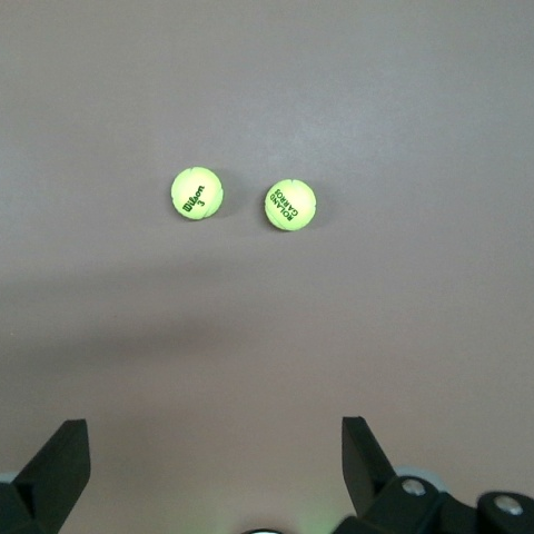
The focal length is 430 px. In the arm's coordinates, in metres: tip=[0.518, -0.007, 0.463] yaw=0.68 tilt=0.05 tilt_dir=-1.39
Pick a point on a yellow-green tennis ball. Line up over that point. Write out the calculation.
Yellow-green tennis ball: at (289, 203)
Spot straight below the gripper: (240, 259)
Error right in the image ≈ 0.065 m
Error up in the image ≈ 0.081 m
Image right, in the arm's axes = (cos(yaw), sin(yaw)) = (cos(0.68), sin(0.68)) = (0.778, 0.629)
Image up, in the arm's axes = (-sin(yaw), cos(yaw)) = (-0.629, 0.778)
Move = error right * image right + error up * image up = 0.065 * (0.778, 0.629) + 0.081 * (-0.629, 0.778) = (0.000, 0.104) m
Target = tip + move = (0.518, -0.007) + (0.000, 0.104) = (0.518, 0.097) m
Distance to move = sqrt(0.000^2 + 0.104^2) = 0.104 m
Lined up before moving (within 0.02 m)? 0.104 >= 0.02, so no
